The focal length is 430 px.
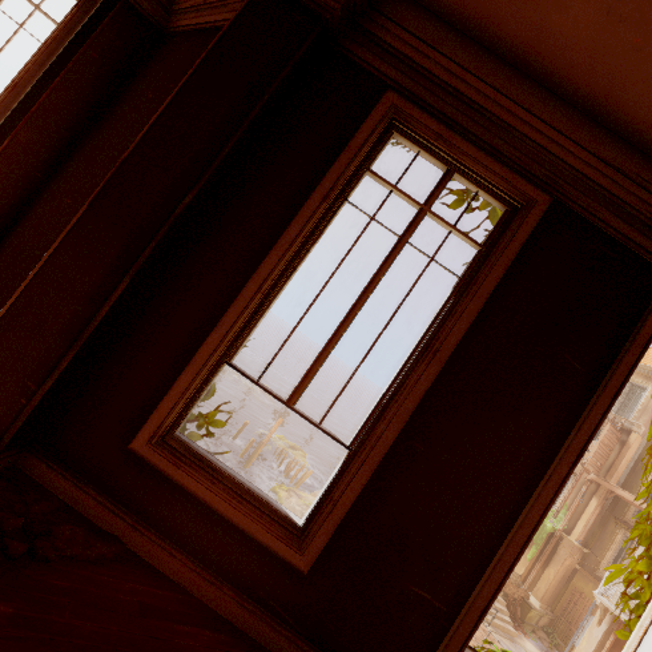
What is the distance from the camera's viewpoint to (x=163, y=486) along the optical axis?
2693mm

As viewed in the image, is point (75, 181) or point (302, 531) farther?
point (75, 181)

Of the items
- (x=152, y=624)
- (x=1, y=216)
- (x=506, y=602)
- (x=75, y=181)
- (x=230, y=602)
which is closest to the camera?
(x=152, y=624)

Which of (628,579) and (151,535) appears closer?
(151,535)

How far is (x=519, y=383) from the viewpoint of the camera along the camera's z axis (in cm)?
271

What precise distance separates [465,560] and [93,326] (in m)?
2.63

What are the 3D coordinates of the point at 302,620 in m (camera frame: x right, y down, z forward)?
(-0.14, 1.76, 2.65)

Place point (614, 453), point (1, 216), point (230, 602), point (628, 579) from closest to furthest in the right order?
point (230, 602), point (628, 579), point (1, 216), point (614, 453)

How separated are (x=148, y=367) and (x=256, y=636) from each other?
1714 millimetres

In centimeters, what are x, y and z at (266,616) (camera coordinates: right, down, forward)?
(-35, 172, 263)

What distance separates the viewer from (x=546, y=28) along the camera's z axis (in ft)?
7.61

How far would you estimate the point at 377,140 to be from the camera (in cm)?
278

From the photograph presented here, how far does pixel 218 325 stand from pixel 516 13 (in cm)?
255

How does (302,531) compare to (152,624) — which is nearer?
(152,624)

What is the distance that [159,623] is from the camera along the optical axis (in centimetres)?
228

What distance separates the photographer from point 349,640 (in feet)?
8.69

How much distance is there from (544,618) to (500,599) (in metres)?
4.52

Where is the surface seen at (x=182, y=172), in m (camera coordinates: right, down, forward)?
(-0.86, -0.93, 2.54)

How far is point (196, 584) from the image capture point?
2.62m

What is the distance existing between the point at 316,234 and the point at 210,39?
2.08 meters

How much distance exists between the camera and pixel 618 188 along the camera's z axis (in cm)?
265

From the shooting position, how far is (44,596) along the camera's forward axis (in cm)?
202

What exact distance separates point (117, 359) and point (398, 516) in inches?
78.9
